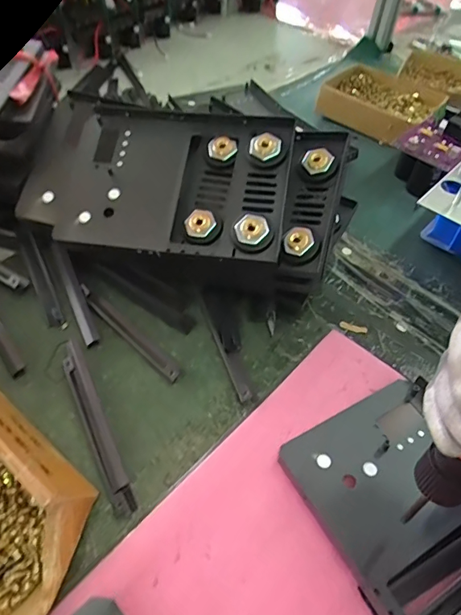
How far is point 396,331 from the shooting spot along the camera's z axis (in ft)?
1.521

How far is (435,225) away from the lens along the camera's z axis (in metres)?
0.528

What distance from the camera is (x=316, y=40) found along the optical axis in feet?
3.281

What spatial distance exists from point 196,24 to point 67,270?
0.775m

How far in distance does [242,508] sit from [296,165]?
0.311 m

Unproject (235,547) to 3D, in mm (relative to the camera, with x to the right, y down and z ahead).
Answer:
(4, 172, 326)

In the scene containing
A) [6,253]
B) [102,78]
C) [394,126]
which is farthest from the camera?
[102,78]

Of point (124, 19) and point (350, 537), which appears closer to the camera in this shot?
point (350, 537)

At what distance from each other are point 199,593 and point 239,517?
56mm

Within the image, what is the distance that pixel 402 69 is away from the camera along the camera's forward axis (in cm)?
83.3

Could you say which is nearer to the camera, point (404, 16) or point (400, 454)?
point (400, 454)

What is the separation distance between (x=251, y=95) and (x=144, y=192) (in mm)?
413

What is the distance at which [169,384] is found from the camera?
16.09 inches

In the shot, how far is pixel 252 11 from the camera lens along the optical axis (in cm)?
106.2

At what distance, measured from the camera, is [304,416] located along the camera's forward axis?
1.287 ft

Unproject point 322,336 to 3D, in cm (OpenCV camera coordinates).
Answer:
(9.2, 2.9, 45.3)

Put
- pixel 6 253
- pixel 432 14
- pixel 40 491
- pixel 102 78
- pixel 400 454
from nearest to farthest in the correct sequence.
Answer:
pixel 40 491, pixel 400 454, pixel 6 253, pixel 102 78, pixel 432 14

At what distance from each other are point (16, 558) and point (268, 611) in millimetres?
170

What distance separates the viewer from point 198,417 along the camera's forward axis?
0.391 m

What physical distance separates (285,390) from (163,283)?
0.560 feet

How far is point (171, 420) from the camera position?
0.388 m

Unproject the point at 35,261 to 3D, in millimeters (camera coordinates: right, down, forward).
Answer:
(-209, -49, 487)

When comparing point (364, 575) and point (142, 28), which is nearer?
point (364, 575)
